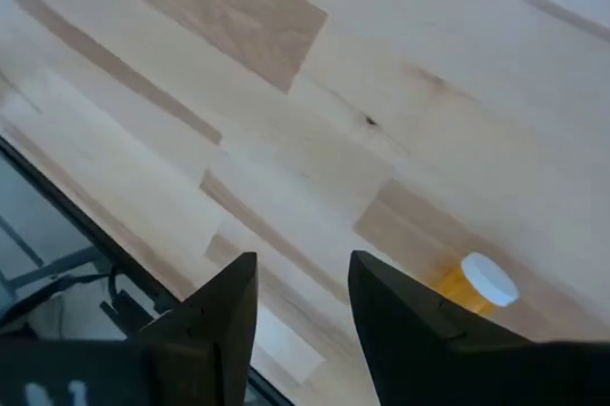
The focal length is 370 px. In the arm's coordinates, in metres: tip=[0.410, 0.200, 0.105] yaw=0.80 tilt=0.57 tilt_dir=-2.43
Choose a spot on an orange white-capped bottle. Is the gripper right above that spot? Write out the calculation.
Orange white-capped bottle: pixel (477, 285)
Spot straight below the gripper: (394, 189)
Gap right in the image ≈ 0.046 m
Gap up in the image ≈ -0.035 m
Image right, in the arm's axes = (cos(yaw), sin(yaw)) = (cos(0.80), sin(0.80)) = (0.697, 0.717)
Image up, in the arm's axes = (-sin(yaw), cos(yaw)) = (-0.717, 0.697)
Move = gap right · image right + gap up · image up = 0.046 · (0.697, 0.717) + (-0.035) · (-0.717, 0.697) = (0.057, 0.009) m
Target = tip + move = (0.410, 0.200) + (0.057, 0.009) = (0.467, 0.209) m
Length of the move = √(0.057² + 0.009²) = 0.058 m
Lined up (within 0.02 m)? 0.058 ≥ 0.02, so no
